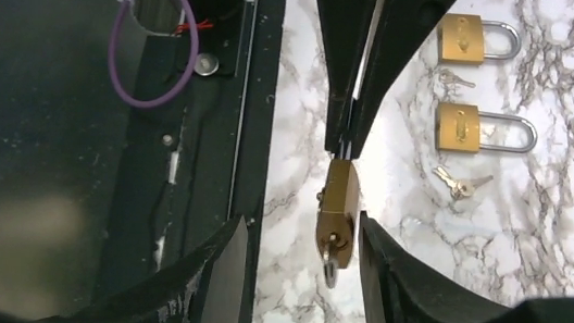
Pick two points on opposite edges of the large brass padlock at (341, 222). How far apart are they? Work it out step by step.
Real span ≈ 1.2 cm
Edge pixels: (318, 221), (355, 224)
Apparent span = sqrt((355 - 318)^2 + (224 - 221)^2) = 37 px
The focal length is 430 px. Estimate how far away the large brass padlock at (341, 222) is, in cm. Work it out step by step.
Depth = focal length * real span / apparent span = 430 * 1.2 / 37 = 13.9 cm
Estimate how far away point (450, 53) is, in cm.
50.7
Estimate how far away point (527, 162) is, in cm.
48.2
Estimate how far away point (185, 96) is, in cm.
49.2
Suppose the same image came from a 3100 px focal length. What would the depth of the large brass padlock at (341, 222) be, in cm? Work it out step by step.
Depth = focal length * real span / apparent span = 3100 * 1.2 / 37 = 100.5 cm
